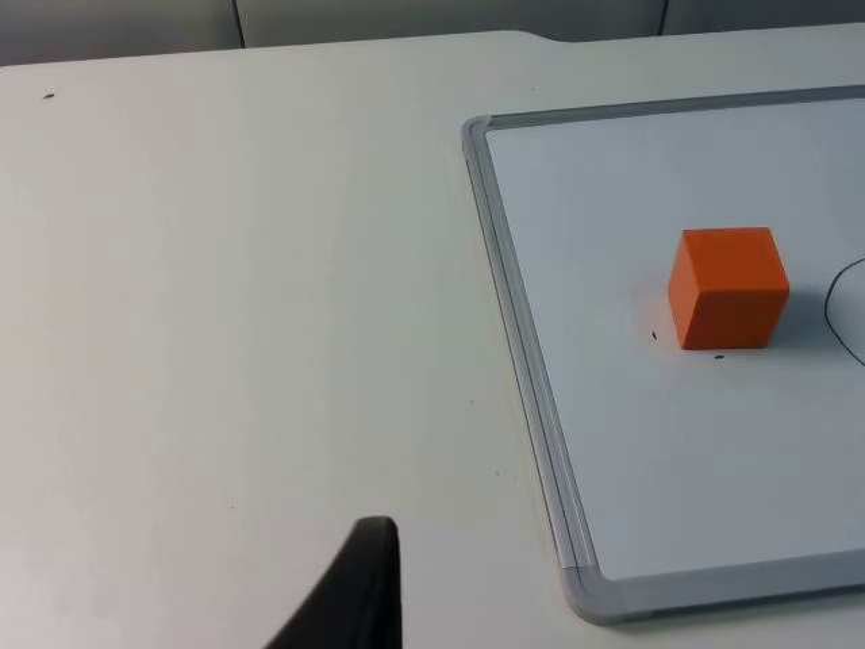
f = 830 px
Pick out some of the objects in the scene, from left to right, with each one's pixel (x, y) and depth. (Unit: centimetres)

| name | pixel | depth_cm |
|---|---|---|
| whiteboard with gray frame | [673, 479] | 42.7 |
| orange cube | [729, 288] | 43.9 |

